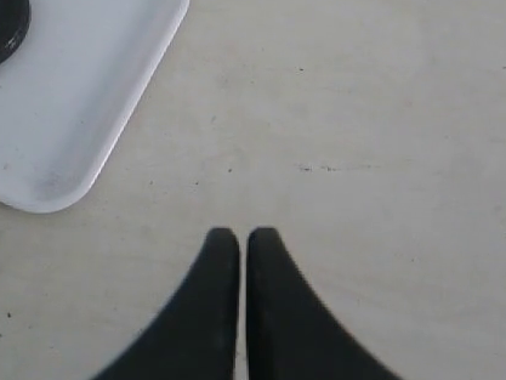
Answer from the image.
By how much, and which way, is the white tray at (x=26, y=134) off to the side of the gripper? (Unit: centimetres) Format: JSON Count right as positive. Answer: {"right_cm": -13.5}
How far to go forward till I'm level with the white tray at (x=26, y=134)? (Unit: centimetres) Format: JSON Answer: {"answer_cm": 23.7}
